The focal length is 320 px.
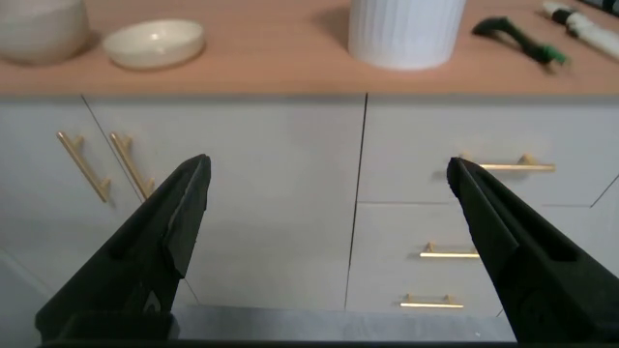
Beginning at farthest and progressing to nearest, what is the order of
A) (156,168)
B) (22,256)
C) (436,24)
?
(22,256) > (156,168) > (436,24)

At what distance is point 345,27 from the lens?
508 millimetres

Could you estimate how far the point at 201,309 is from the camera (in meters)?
0.95

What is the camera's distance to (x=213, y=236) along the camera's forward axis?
0.62 m

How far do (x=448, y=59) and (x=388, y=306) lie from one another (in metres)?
0.62

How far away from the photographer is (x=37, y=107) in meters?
0.42

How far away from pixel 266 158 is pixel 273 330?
0.64 meters

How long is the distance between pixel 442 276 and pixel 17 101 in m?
0.79

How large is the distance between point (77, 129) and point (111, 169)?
0.271 feet

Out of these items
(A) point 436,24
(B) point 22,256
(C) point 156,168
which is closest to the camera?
(A) point 436,24

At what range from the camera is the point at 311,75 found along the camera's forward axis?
374 millimetres

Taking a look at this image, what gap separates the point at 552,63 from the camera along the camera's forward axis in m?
0.40

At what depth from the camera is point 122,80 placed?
14.76 inches

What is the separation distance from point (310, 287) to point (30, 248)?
2.063 feet

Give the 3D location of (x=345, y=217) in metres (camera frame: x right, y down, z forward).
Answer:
(0.065, 0.077, 0.560)

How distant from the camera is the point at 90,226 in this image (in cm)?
61.9

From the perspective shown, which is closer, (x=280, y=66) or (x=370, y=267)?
(x=280, y=66)

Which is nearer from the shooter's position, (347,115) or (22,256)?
(347,115)

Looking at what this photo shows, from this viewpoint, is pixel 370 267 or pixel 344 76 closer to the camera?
pixel 344 76

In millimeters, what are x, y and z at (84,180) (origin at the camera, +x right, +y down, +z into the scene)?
(-374, 10, 524)

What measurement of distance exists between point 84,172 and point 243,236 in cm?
28.3

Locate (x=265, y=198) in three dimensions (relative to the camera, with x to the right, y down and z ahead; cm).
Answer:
(-7.3, 4.1, 53.4)

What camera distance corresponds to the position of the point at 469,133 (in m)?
0.43
